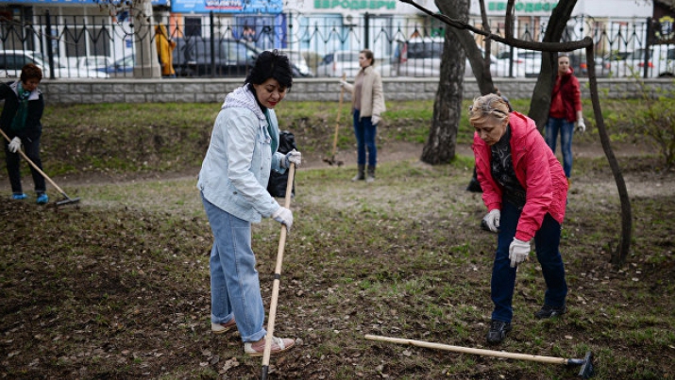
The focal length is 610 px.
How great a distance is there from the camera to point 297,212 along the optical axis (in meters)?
7.92

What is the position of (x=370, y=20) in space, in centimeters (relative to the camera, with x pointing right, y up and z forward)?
(85, 436, 1576)

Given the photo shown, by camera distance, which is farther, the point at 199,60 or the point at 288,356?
the point at 199,60

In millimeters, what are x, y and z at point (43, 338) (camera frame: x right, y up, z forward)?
(-2106, -1063, 4411)

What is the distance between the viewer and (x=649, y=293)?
5.29 m

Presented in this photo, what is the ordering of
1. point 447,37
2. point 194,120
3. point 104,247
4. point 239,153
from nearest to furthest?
point 239,153
point 104,247
point 447,37
point 194,120

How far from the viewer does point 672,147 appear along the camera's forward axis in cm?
1025

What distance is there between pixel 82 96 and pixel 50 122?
1.80 meters

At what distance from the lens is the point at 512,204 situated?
13.6ft

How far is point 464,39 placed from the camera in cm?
708

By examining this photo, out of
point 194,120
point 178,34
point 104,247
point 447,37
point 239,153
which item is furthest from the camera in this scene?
point 178,34

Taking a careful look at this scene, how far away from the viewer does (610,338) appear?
174 inches

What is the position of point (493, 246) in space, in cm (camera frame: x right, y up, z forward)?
(164, -60, 647)

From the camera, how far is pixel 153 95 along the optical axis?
1438 cm

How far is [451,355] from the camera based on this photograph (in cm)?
414

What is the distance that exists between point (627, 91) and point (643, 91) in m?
6.09

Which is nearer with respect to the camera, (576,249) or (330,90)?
(576,249)

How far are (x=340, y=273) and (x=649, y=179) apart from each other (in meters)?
6.57

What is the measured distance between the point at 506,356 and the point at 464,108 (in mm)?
11310

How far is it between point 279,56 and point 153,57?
13.4 m

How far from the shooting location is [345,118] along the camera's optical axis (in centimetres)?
1384

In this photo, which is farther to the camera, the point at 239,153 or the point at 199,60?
the point at 199,60

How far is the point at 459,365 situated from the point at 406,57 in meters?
13.5
